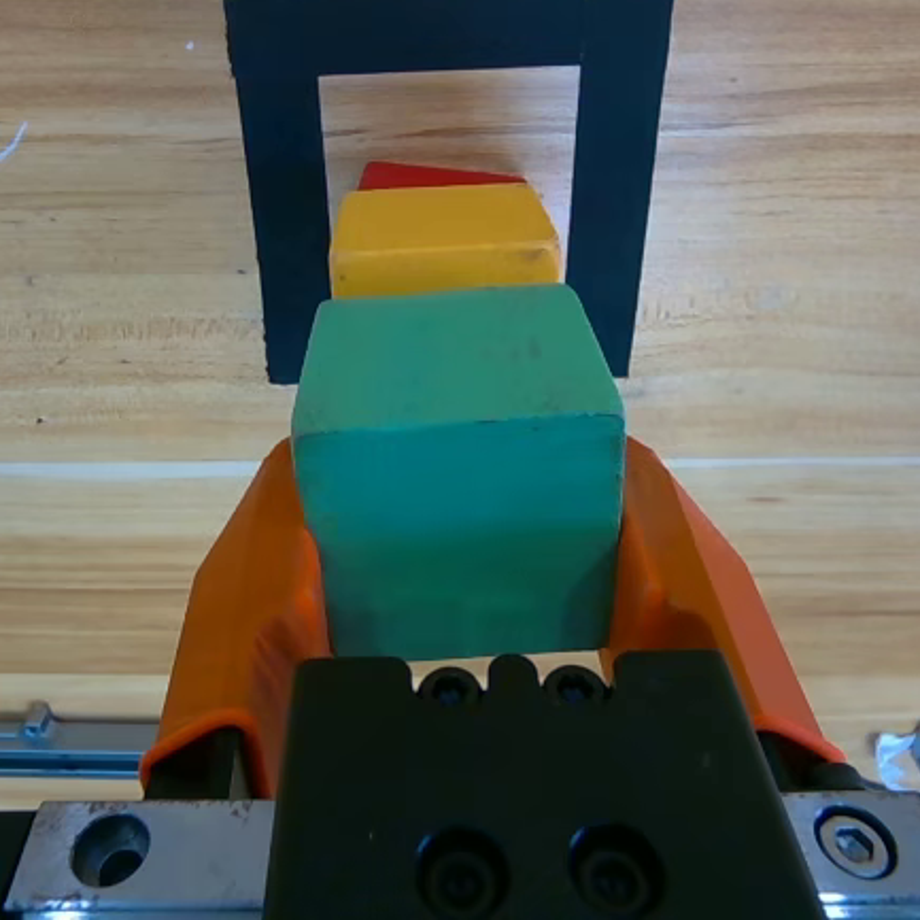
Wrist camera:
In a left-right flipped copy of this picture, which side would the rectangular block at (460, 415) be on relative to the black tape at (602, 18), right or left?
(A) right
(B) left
A
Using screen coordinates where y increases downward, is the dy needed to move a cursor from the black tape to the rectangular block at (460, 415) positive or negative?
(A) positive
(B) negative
A
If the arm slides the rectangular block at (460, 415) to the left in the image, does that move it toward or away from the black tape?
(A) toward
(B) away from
B
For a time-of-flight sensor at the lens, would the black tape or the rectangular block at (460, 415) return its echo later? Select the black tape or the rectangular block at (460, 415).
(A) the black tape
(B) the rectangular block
A
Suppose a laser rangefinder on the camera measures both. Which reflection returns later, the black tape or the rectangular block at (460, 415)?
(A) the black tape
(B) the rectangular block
A
